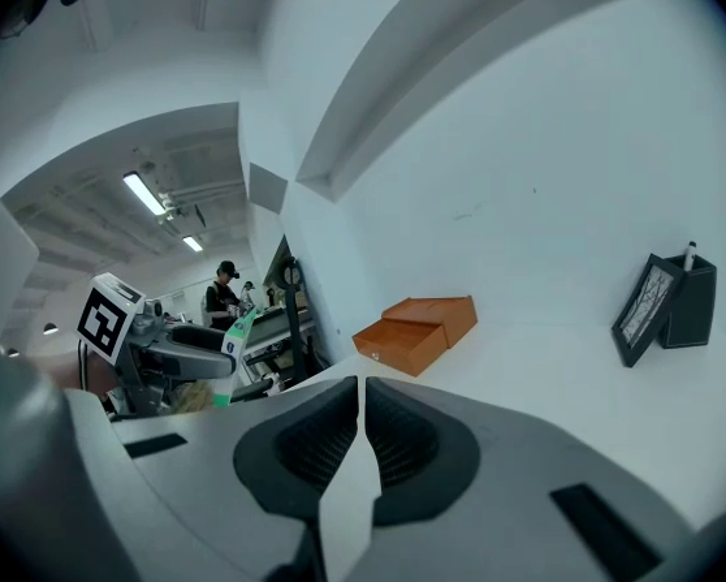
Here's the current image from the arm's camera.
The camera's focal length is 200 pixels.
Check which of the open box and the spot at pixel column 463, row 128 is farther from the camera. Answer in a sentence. Ranking the open box and the spot at pixel column 463, row 128 by depth, the farther comes out as the open box.
